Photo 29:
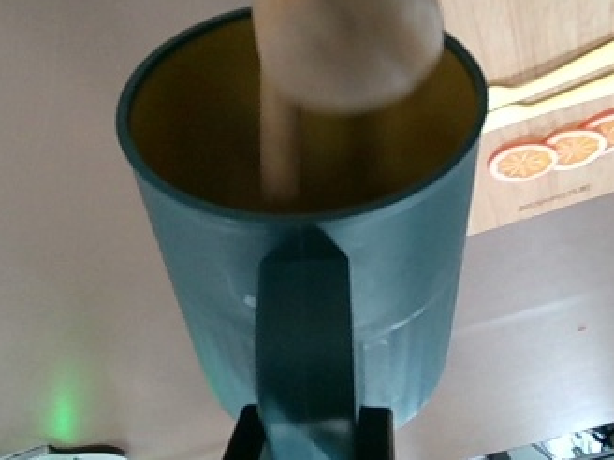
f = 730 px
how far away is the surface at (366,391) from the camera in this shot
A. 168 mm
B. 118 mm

A. 168 mm

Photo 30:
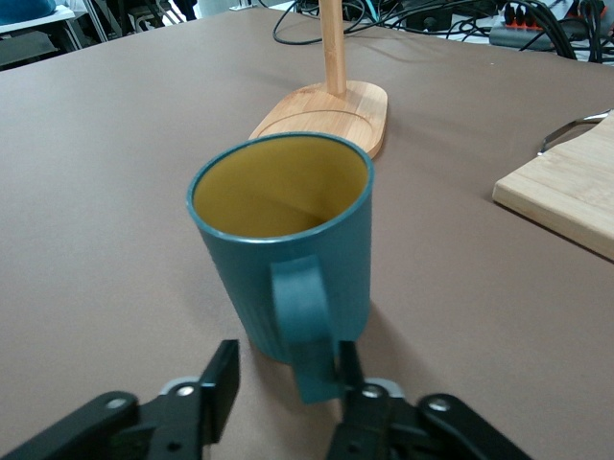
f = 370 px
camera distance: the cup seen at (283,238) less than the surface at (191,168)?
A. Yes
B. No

A. Yes

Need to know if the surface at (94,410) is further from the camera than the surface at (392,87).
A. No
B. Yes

A. No

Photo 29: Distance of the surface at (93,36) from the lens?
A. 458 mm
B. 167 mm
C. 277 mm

A. 458 mm

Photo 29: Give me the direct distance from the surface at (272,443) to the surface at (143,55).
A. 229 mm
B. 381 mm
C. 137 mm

B. 381 mm

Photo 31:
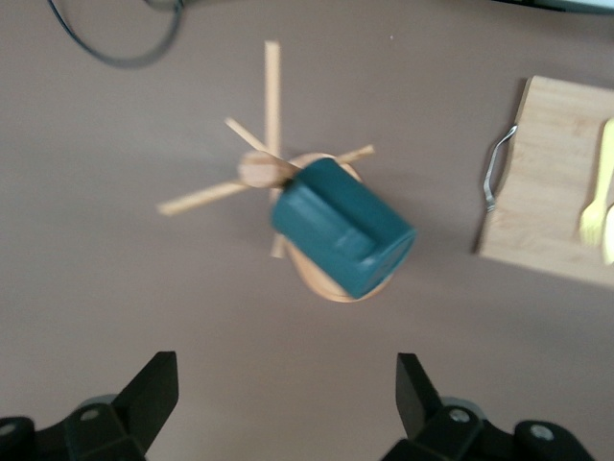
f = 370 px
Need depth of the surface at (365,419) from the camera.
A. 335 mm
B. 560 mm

B. 560 mm

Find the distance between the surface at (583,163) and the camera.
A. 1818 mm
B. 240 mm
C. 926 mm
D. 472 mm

D. 472 mm

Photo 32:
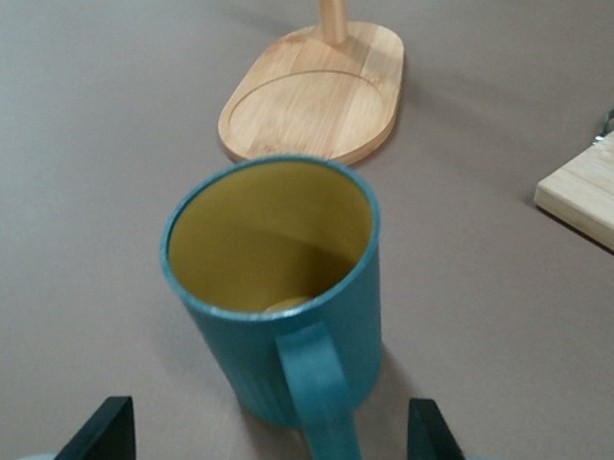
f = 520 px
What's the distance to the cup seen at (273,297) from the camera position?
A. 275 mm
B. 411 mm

A. 275 mm

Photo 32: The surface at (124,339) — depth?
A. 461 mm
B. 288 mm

B. 288 mm

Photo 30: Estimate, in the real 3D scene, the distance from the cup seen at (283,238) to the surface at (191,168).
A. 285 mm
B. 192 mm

A. 285 mm

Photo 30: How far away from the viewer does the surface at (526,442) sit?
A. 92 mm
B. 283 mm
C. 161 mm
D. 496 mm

C. 161 mm

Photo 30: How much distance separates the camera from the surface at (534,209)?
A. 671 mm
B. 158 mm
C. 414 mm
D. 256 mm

D. 256 mm

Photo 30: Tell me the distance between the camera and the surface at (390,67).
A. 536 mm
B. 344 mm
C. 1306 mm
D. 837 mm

A. 536 mm

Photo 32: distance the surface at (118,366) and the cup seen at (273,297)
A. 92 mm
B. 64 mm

A. 92 mm

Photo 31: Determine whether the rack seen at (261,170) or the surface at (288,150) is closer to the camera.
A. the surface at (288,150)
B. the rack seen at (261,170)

B. the rack seen at (261,170)

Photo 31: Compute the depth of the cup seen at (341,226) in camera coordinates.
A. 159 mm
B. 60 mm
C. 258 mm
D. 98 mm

C. 258 mm

